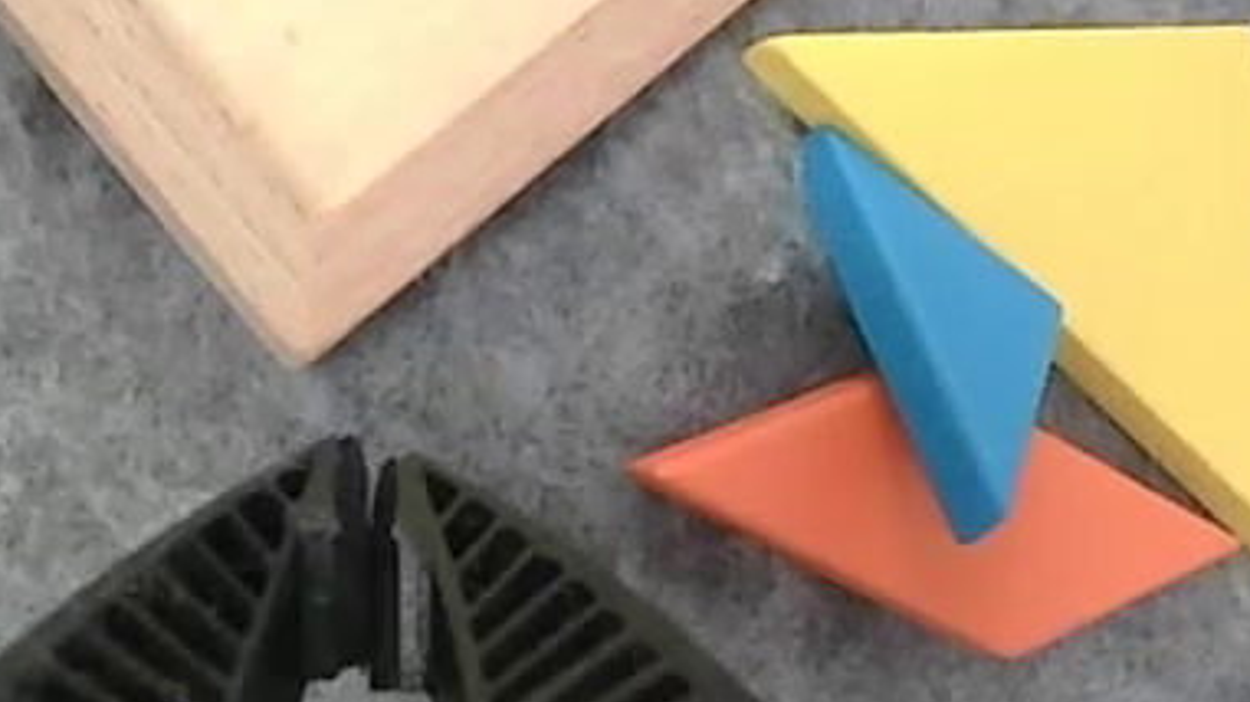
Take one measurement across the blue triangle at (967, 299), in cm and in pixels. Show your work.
Actual size: about 2.0 cm
Edges: (868, 347), (1025, 272)
Size in pixels = sqrt((1025 - 868)^2 + (347 - 272)^2) = 174 px
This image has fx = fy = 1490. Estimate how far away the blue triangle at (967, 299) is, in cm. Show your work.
Distance from the camera = focal length * actual size / size in pixels = 1490 * 2.0 / 174 = 17.1 cm
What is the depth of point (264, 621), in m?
0.11
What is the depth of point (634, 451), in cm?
16.2
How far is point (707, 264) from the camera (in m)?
0.17
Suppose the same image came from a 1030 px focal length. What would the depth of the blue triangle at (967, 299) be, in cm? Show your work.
Distance from the camera = focal length * actual size / size in pixels = 1030 * 2.0 / 174 = 11.8 cm
